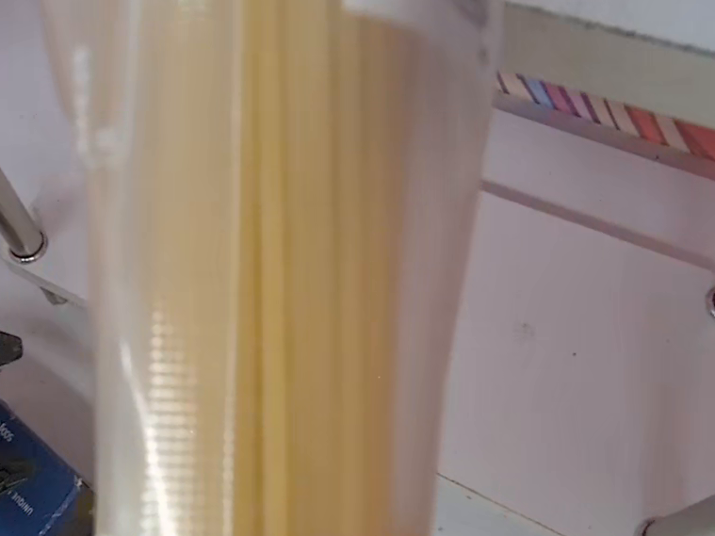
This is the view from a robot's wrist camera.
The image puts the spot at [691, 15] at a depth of 15.5cm.
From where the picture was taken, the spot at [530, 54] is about 16.1cm away.
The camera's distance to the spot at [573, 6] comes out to 15.6cm.
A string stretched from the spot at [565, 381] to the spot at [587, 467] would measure 5.2cm.
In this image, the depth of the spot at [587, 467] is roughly 39.2cm.
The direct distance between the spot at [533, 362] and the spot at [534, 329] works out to 2.3cm.
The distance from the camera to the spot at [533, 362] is 42.6cm.
